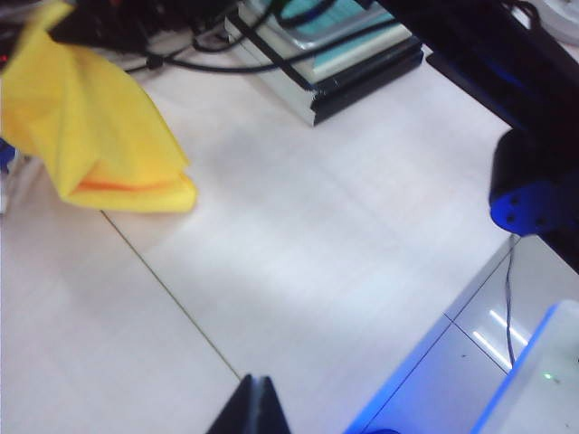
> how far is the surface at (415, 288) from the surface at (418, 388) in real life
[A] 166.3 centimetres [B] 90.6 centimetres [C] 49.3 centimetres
[B] 90.6 centimetres
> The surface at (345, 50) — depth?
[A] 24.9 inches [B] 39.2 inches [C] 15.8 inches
[A] 24.9 inches
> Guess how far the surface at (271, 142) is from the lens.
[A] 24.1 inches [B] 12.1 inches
[A] 24.1 inches
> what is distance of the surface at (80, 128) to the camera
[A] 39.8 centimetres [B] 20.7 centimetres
[A] 39.8 centimetres
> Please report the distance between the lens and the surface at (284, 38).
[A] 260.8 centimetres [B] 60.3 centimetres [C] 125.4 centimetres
[B] 60.3 centimetres
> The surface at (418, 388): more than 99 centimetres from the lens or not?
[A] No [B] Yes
[B] Yes
